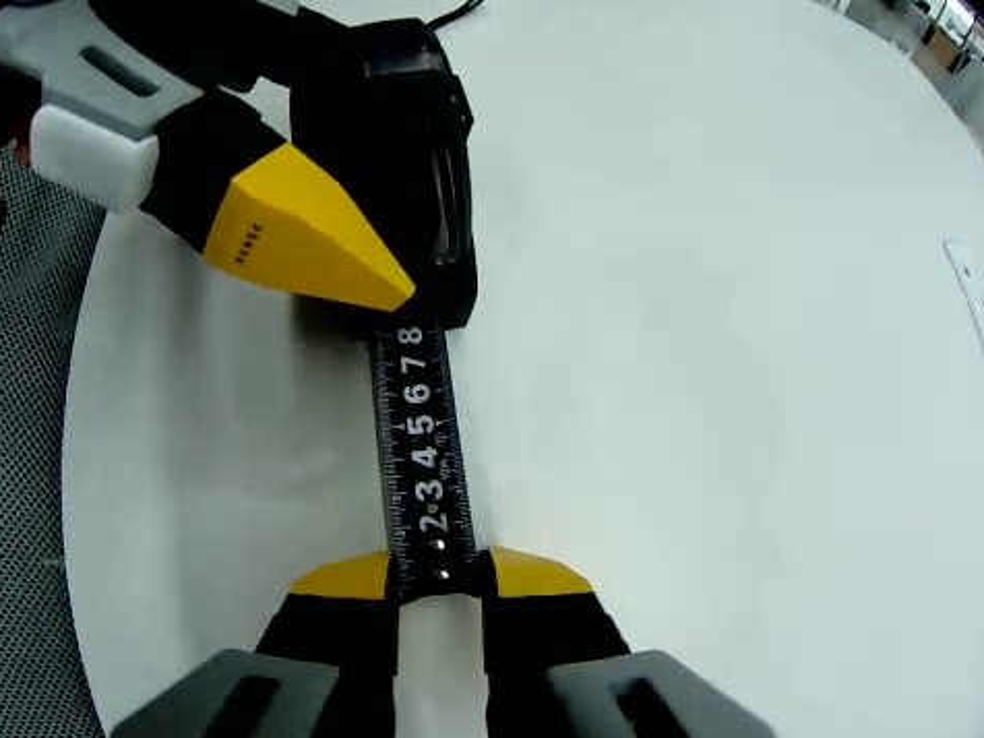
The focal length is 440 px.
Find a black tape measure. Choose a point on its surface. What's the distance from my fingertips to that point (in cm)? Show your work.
Where the fingertips would meet: at (457, 544), depth ≈ 12.5 cm
Black tape measure: at (426, 505), depth ≈ 11.4 cm
Forward = object depth - fingertip depth = 11.4 - 12.5 = -1.1 cm
Right of the fingertips ≈ -0.9 cm
Down from the fingertips ≈ -1.8 cm
Total distance = √(forward² + right² + down²) = √((-1.1)² + (-0.9)² + (-1.8)²) = 2.3 cm
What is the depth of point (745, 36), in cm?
23.9
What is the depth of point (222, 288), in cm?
16.9
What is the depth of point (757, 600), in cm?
10.9
